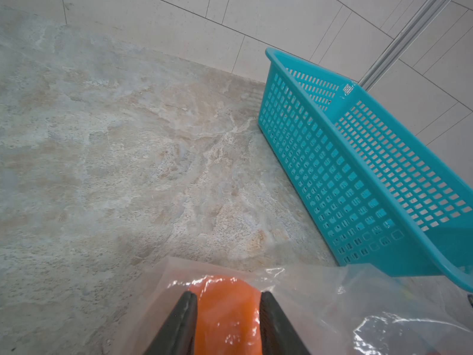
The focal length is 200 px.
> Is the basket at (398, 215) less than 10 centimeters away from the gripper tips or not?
No.
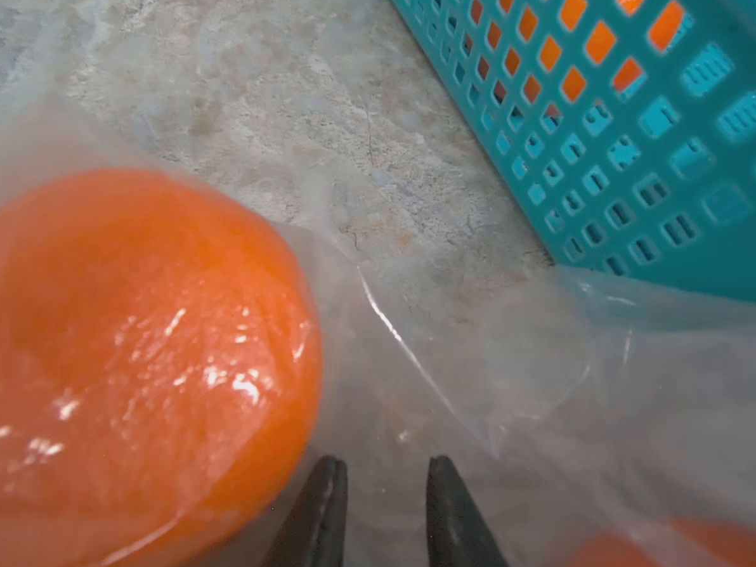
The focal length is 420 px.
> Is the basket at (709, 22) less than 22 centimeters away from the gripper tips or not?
Yes.
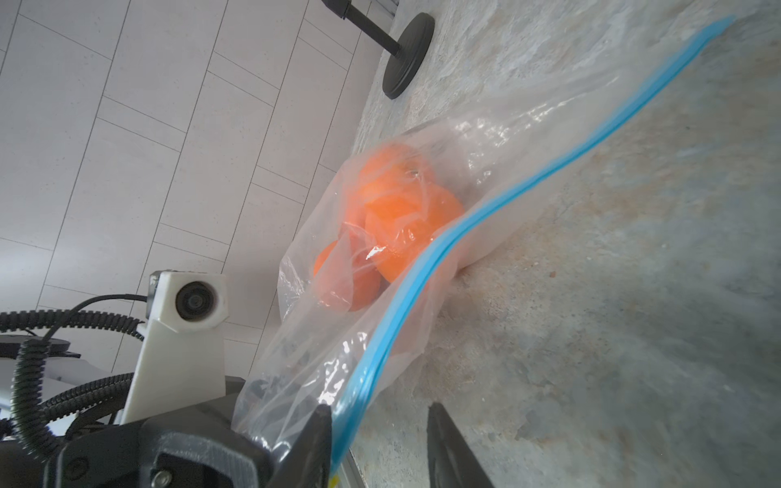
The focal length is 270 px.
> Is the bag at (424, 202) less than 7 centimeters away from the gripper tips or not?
No.
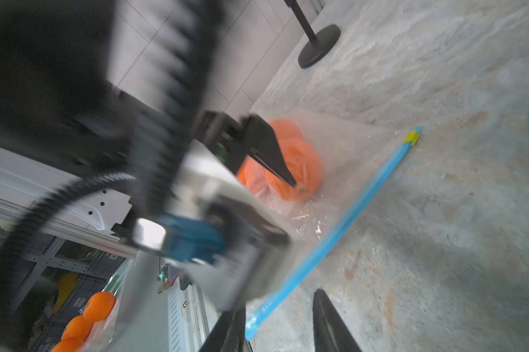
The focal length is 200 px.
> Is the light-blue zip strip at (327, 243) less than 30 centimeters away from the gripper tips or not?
Yes.
